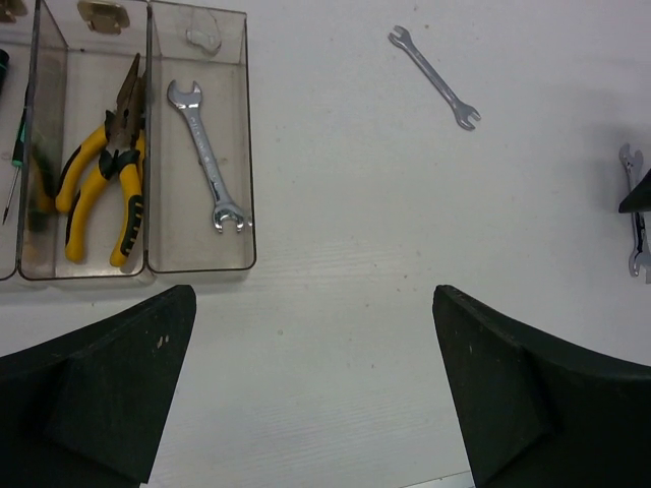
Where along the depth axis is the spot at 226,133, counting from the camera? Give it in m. About 0.373 metres
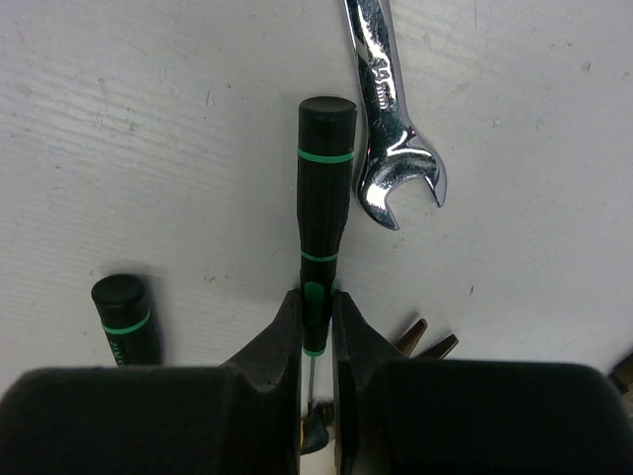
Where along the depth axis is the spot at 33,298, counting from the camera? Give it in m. About 0.143 metres
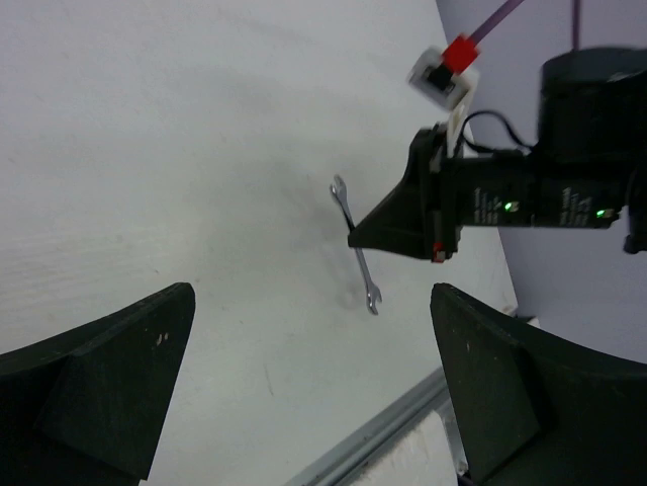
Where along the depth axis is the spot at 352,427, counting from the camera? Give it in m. About 0.398 metres
